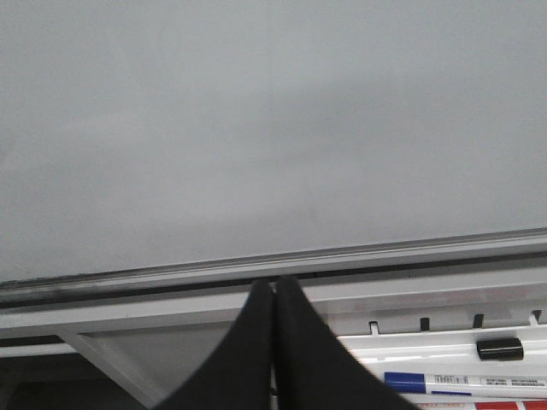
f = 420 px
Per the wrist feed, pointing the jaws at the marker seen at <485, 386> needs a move down.
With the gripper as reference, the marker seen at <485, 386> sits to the right.
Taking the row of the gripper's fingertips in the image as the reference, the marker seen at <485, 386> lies below it.
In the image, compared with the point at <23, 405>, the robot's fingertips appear higher.
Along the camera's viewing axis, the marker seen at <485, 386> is 31.3cm out.
